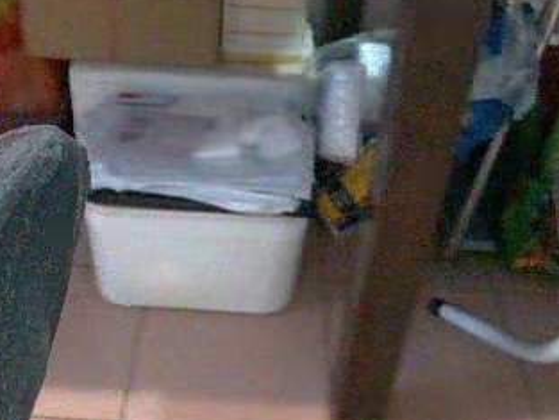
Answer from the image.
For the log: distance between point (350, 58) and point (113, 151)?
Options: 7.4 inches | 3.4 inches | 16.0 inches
16.0 inches
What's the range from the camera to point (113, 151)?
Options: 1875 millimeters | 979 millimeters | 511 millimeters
979 millimeters
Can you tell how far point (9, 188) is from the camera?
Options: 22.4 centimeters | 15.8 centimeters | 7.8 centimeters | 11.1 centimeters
7.8 centimeters
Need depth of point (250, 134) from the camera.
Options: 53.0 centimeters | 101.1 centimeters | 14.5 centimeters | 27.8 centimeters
101.1 centimeters
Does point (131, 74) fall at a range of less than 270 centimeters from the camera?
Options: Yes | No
Yes
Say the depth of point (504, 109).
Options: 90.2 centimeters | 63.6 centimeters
90.2 centimeters
